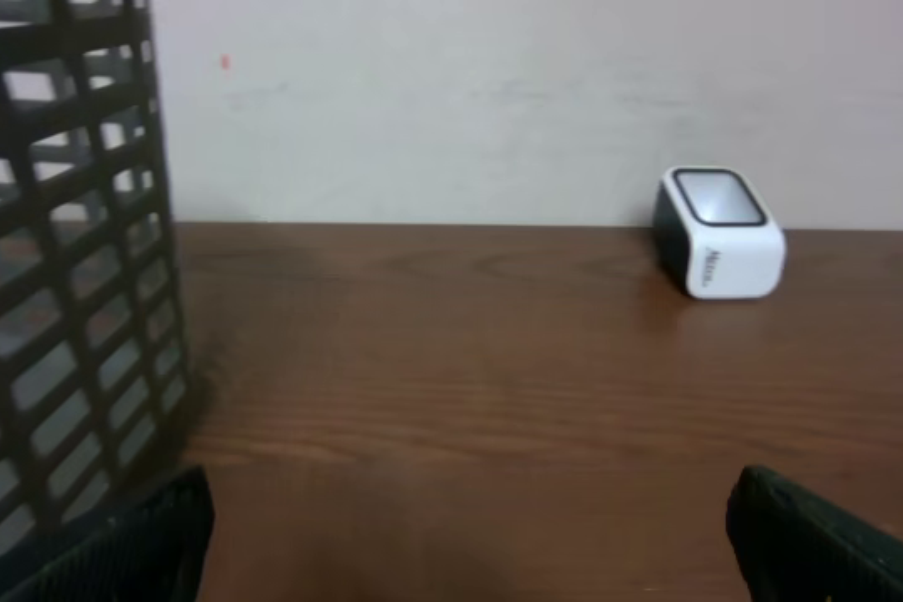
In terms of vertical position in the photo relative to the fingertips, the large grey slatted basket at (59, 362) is further up.
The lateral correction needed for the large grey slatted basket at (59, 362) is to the left.
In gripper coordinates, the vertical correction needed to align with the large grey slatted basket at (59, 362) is 4 centimeters down.
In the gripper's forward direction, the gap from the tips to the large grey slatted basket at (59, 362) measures 10 centimeters.
